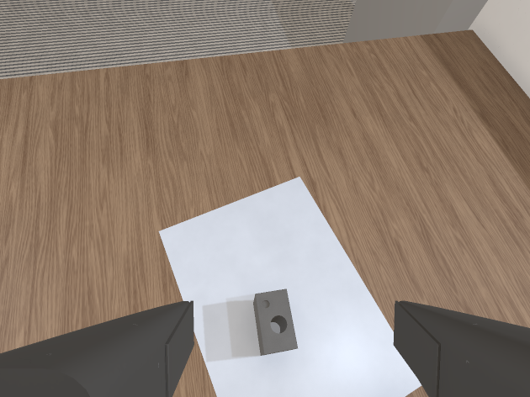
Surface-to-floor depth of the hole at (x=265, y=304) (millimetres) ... 4
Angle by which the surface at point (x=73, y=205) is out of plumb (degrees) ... 90
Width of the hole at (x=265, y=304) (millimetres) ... 9
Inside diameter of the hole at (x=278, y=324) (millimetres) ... 19
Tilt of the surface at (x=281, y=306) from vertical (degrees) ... 90
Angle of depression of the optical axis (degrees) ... 63
